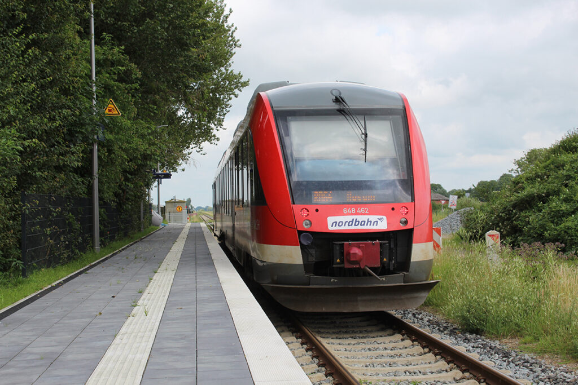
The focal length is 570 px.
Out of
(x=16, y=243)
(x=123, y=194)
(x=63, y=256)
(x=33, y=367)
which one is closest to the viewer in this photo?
(x=33, y=367)

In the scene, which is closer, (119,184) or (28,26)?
(28,26)

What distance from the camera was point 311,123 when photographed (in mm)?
8141

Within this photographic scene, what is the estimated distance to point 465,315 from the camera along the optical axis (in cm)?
761

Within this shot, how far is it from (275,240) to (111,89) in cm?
1182

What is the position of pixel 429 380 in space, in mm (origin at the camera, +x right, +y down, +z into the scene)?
(1348, 1799, 5414)

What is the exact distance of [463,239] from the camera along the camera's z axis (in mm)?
17000

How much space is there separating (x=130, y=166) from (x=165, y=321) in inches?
536

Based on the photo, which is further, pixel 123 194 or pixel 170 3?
pixel 123 194

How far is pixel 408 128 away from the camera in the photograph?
8234 millimetres

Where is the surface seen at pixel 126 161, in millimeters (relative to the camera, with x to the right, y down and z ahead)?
(-5348, -1023, 18641)

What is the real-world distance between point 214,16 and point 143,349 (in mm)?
25916

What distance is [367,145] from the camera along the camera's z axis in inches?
319

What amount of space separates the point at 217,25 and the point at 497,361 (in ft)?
71.7

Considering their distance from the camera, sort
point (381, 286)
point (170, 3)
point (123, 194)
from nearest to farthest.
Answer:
point (381, 286) → point (170, 3) → point (123, 194)

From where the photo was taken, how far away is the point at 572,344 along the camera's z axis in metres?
6.27

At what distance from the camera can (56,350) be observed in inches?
203

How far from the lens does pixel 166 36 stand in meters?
20.5

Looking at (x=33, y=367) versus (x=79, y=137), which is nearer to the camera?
(x=33, y=367)

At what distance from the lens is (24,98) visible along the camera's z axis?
10484mm

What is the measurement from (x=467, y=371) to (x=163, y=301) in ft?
13.1

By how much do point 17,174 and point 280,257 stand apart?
601 cm

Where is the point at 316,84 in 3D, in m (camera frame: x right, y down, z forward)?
(0.42, -1.64, 8.62)
